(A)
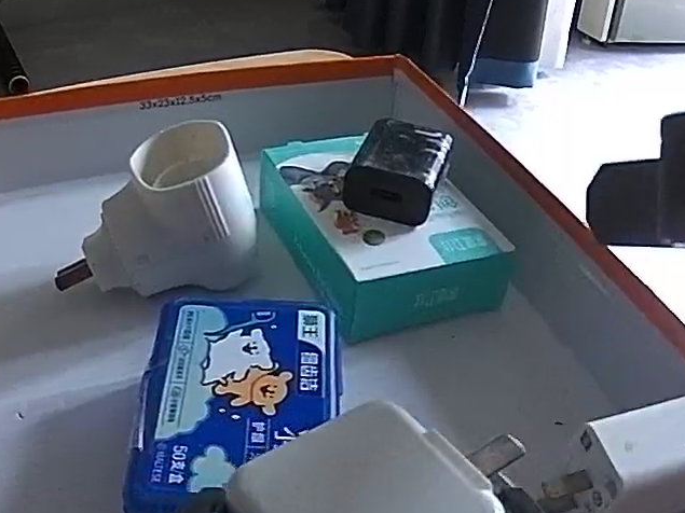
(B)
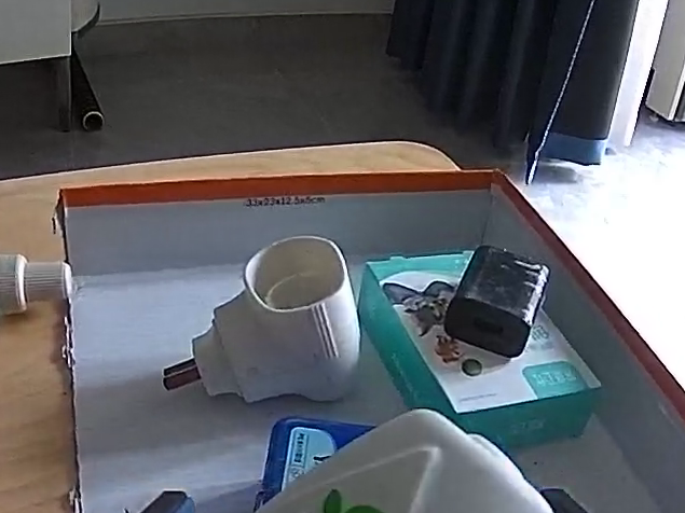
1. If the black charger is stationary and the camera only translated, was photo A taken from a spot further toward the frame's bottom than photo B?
yes
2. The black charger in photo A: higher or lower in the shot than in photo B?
higher
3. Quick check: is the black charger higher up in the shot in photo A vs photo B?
yes
